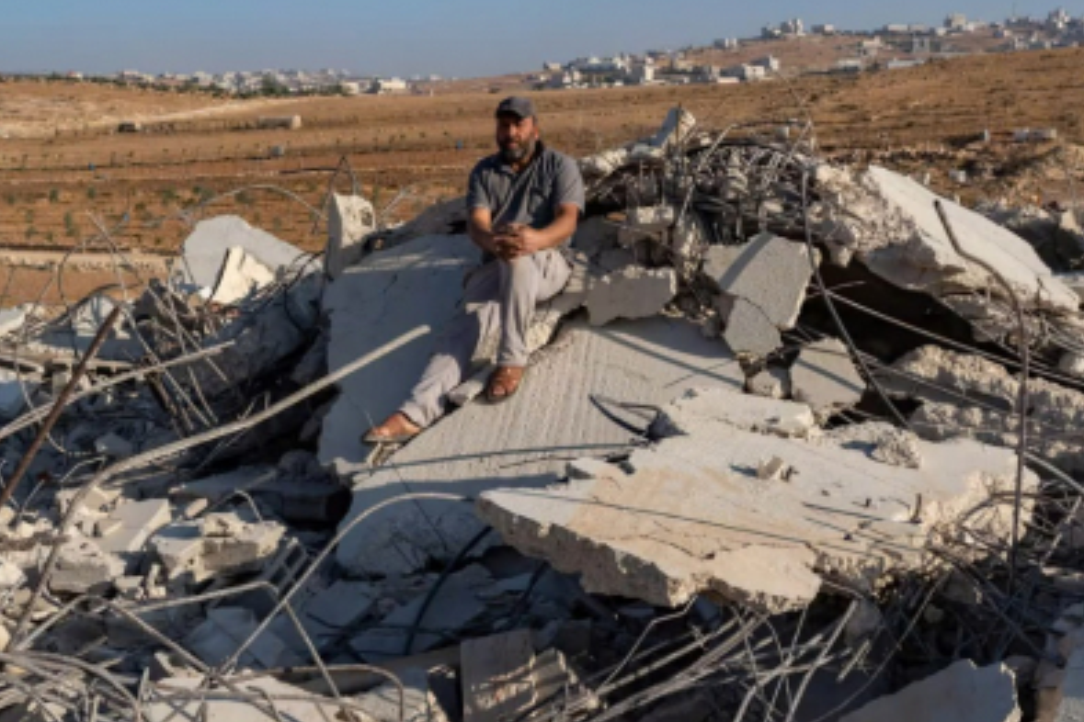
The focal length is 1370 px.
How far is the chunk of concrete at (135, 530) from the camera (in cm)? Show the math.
Edges: (108, 552), (163, 498)
True size ~ 32.8 cm
Size in pixels = sqrt((163 - 108)**2 + (552 - 498)**2) = 77 px
Depth = focal length * true size / size in pixels = 1370 * 32.8 / 77 = 583.6 cm
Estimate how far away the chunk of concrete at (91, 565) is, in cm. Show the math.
Edges: (47, 572), (125, 572)
True size ~ 30.2 cm
Size in pixels = 125 - 47 = 78 px
Depth = focal length * true size / size in pixels = 1370 * 30.2 / 78 = 530.4 cm
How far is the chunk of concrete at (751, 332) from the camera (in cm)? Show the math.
Edges: (721, 332), (781, 332)
True size ~ 26.0 cm
Size in pixels = 781 - 721 = 60 px
Depth = focal length * true size / size in pixels = 1370 * 26.0 / 60 = 593.7 cm
